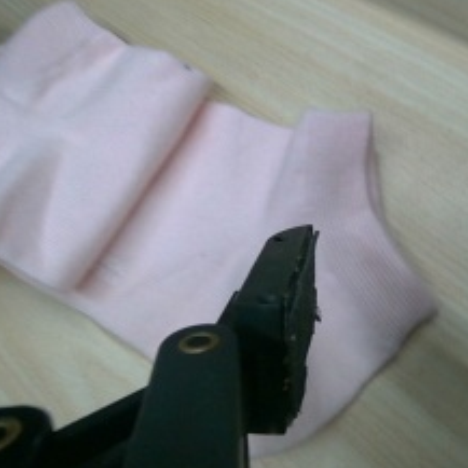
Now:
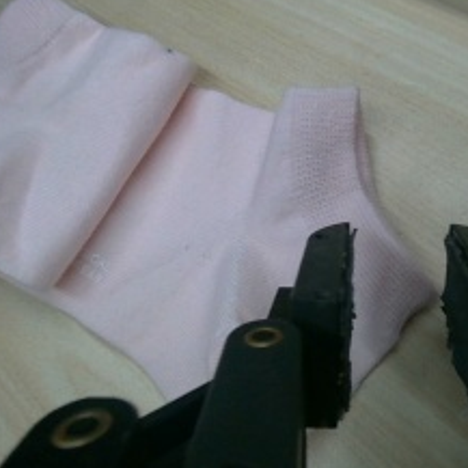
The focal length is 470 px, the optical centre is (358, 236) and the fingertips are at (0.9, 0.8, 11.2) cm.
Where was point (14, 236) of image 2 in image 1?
[37, 240]
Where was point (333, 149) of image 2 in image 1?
[345, 171]
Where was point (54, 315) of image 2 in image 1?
[71, 315]
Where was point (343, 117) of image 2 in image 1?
[357, 141]
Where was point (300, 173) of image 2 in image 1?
[314, 191]
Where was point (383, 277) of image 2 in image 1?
[385, 288]
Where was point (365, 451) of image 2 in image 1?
[373, 453]
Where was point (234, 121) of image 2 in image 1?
[247, 136]
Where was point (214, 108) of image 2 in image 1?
[228, 122]
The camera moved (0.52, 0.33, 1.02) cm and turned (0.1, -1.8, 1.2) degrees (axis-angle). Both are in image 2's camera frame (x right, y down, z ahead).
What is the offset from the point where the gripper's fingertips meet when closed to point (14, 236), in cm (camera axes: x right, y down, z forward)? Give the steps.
In image 1: (37, 240)
Lens distortion: small
With the camera's turn undone = (37, 240) rotated by (-0.1, 1.8, -1.2) degrees = (58, 247)
Shift in x = 58 − 14 = 44 px
Pixels from centre = 58 − 358 = -300 px
Depth = (focal length × move right − pixels from centre × move ahead) / shift = (470 × 0.52 − (-300) × 1.02) / 44 = (244.4 − (-306)) / 44 = 550.4 / 44 = 12.5 cm
Right of the camera ≈ -9.3 cm
Down from the camera ≈ 0.0 cm
Offset = (right, down, depth) − fingertips = (-9.3, 0.0, 12.5) − (0.9, 0.8, 11.2) = (-10.2, -0.8, 1.3) cm
Between the fingers? no
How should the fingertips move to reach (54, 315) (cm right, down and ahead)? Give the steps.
In image 1: (71, 315)
Lens distortion: small
With the camera's turn undone = (71, 315) rotated by (-0.1, 1.8, -1.2) degrees = (92, 320)
Shift in x = 92 − 54 = 38 px
Pixels from centre = 92 − 358 = -266 px
Depth = (focal length × move right − pixels from centre × move ahead) / shift = (470 × 0.52 − (-266) × 1.02) / 38 = (244.4 − (-271.32)) / 38 = 515.72 / 38 = 13.6 cm
Right of the camera = (x − centre x) × depth / focal length = (54 − 358) × 13.6 / 470 = -8.8 cm
Down from the camera = (y − centre y) × depth / focal length = (315 − 236) × 13.6 / 470 = 2.3 cm
Offset = (right, down, depth) − fingertips = (-8.8, 2.3, 13.6) − (0.9, 0.8, 11.2) = (-9.7, 1.5, 2.4) cm
Between the fingers? no
